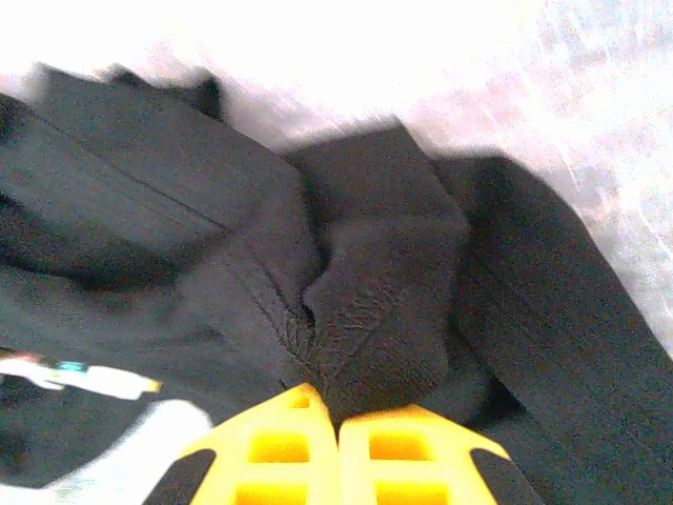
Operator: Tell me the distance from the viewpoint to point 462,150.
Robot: Approx. 0.142 m
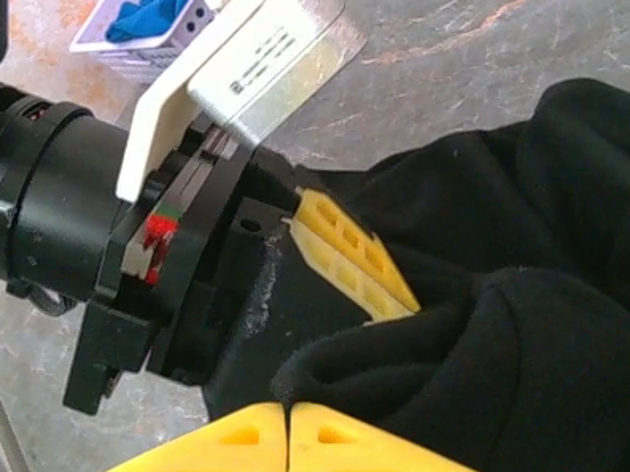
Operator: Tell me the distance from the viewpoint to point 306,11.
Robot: Approx. 0.141 m
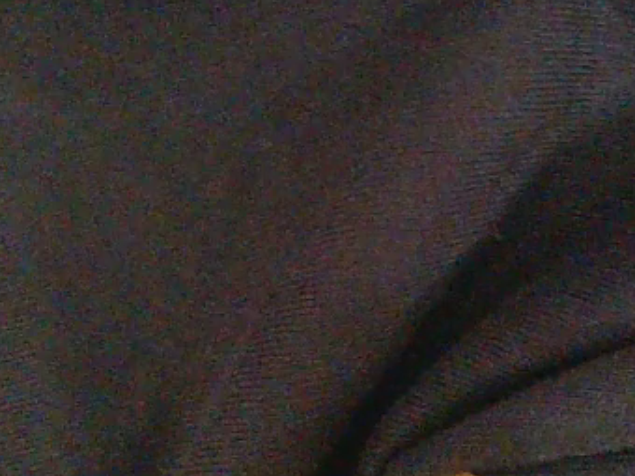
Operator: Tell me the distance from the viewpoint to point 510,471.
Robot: Approx. 0.089 m
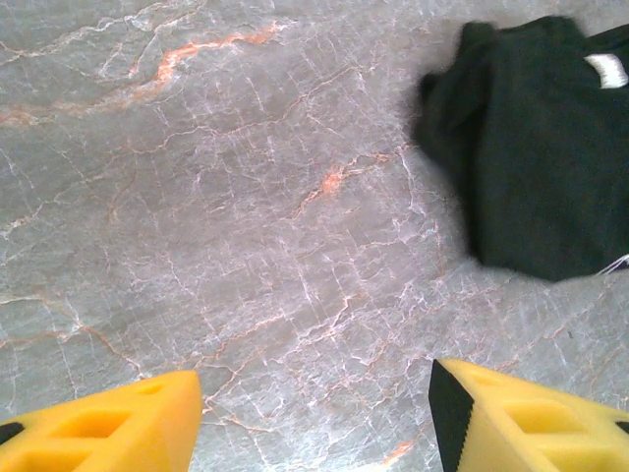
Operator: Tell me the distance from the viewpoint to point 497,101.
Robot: Approx. 0.264 m
